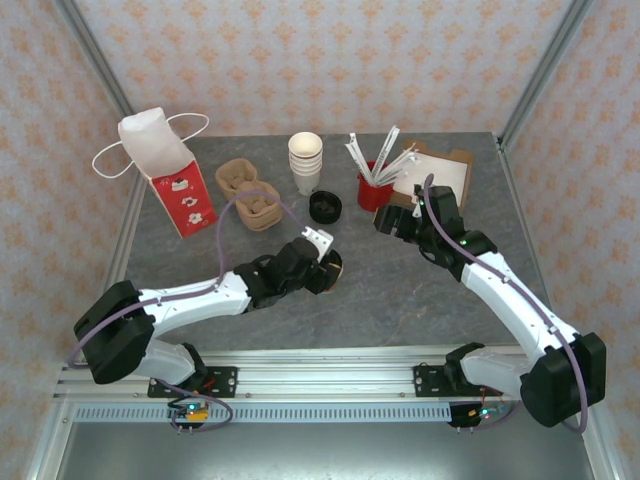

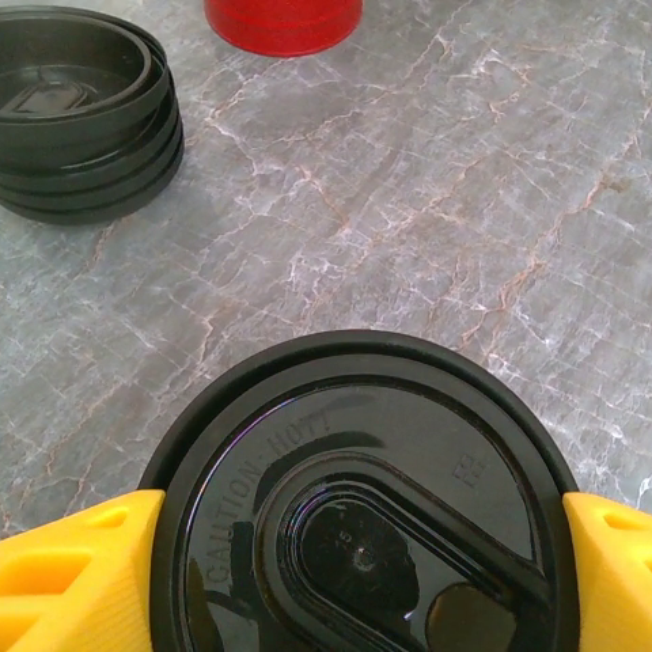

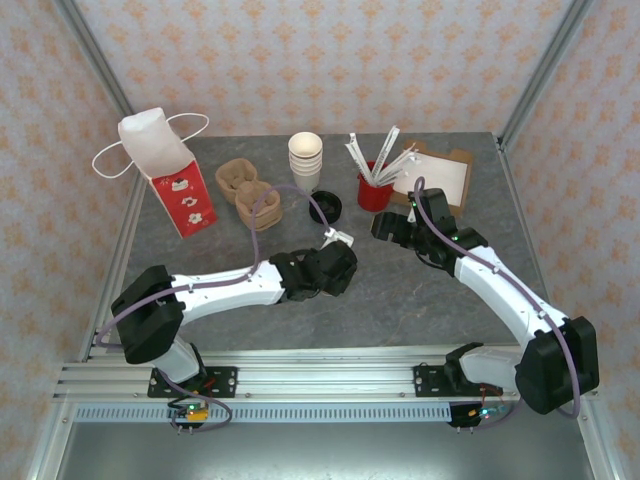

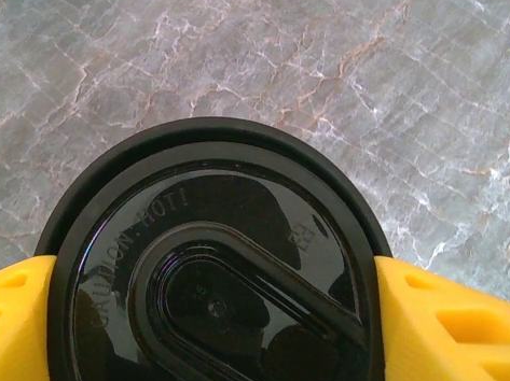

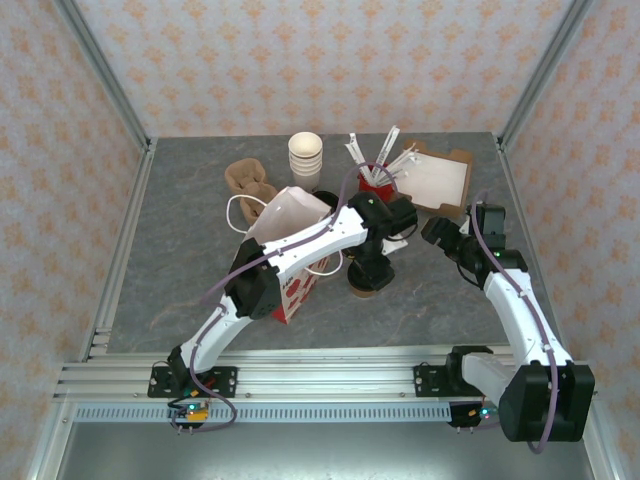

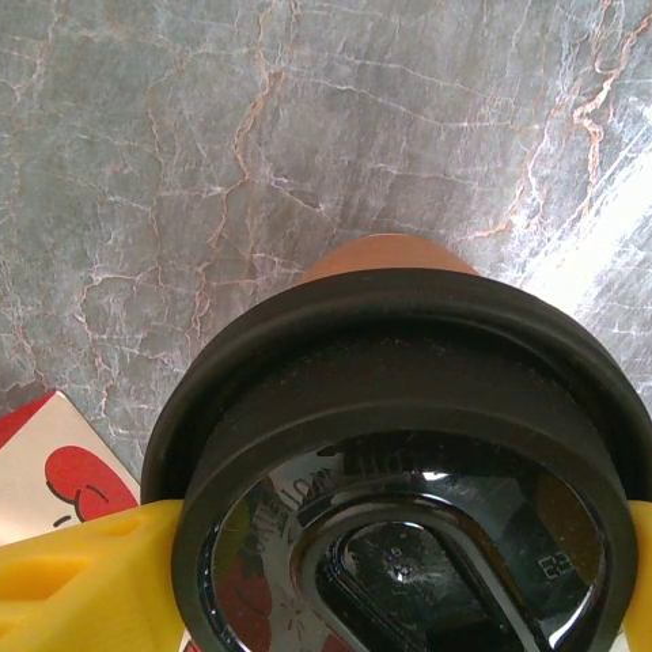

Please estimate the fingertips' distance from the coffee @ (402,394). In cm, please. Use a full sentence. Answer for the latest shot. The coffee @ (402,394) is located 3.8 cm from the end effector's fingertips.
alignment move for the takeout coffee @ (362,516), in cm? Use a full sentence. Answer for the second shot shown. Aiming the tool tip at the takeout coffee @ (362,516) without moving forward requires 0.0 cm to the right and 0.4 cm up.
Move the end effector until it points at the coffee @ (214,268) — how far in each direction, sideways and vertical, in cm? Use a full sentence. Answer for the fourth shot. Lining up the fingers on the coffee @ (214,268) means moving them 0.0 cm to the right and 0.6 cm up.
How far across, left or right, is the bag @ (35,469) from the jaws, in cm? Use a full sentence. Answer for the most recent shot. Measured sideways from the fingers, the position of the bag @ (35,469) is 11.0 cm to the left.
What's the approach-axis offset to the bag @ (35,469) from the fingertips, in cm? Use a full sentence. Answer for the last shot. The gripper's remaining advance to be level with the bag @ (35,469) is 5.4 cm.
